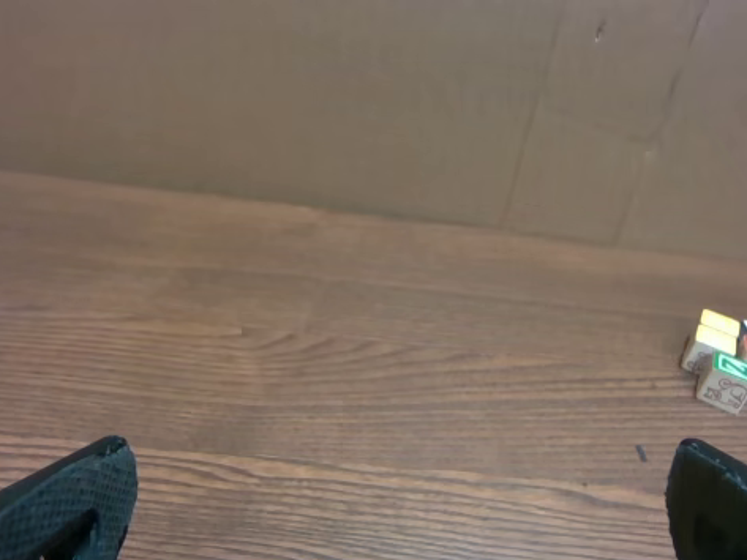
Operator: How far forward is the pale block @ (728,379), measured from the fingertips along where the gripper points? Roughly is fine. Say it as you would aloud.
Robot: twenty-four centimetres
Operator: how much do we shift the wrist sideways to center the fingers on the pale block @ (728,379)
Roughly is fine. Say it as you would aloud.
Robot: right by twenty-five centimetres
